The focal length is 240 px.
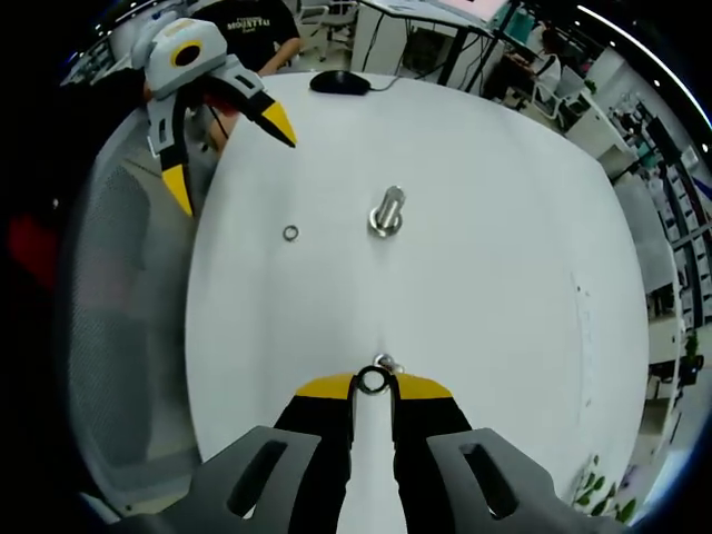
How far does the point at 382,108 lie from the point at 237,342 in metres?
0.405

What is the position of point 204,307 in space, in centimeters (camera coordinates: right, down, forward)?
(-17.4, 3.8, 21.3)

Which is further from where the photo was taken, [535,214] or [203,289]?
[535,214]

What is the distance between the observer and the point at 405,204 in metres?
0.277

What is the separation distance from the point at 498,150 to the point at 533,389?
40.3 cm

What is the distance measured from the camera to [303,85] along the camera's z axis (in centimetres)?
33.9

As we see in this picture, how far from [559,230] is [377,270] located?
351 millimetres

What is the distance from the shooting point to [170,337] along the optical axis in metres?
0.192

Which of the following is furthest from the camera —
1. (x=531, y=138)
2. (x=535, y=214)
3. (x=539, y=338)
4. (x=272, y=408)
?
(x=531, y=138)

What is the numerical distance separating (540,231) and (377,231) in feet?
0.914

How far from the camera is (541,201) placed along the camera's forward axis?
325 mm

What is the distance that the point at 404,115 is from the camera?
33.4 centimetres

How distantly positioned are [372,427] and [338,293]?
0.144m

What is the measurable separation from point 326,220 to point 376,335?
5.31 inches

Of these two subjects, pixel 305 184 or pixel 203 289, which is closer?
pixel 203 289

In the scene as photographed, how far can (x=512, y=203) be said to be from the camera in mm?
308

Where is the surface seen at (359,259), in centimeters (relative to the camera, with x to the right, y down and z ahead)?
(-0.4, -1.3, 24.9)

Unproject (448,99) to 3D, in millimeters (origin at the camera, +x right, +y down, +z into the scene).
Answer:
(178, -363, 375)

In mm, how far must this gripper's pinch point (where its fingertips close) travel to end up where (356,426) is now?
119

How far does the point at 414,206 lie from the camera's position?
27.8cm

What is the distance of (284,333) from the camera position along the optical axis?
218 millimetres

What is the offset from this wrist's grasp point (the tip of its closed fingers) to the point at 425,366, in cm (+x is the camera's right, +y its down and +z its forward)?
(5.9, 3.6, 10.0)

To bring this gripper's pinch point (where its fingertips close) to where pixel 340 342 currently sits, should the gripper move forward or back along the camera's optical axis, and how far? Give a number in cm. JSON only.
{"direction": "forward", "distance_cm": 9.8}

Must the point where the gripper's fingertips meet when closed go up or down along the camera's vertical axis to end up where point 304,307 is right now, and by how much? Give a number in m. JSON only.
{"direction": "up", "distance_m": 0.027}

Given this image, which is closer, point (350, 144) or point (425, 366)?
point (425, 366)

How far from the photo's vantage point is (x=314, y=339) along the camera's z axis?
0.722 feet

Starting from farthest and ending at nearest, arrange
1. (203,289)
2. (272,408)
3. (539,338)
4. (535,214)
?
(535,214)
(539,338)
(203,289)
(272,408)
